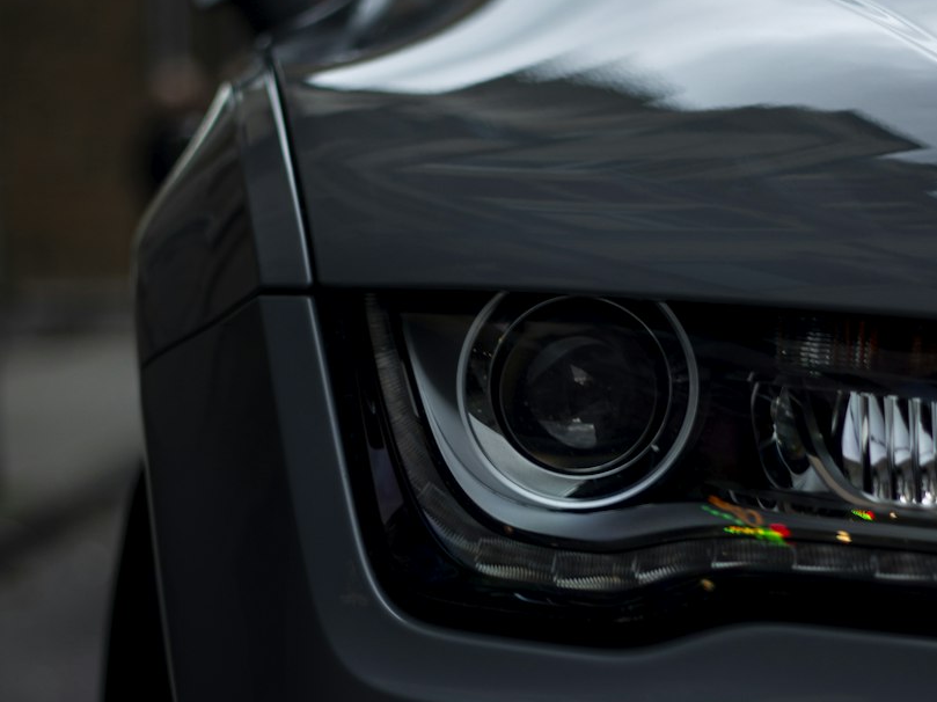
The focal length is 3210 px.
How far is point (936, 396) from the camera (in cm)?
123.6
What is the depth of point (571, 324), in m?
1.26
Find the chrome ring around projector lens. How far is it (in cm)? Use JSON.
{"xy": [577, 395], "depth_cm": 126.3}
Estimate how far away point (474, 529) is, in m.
1.26
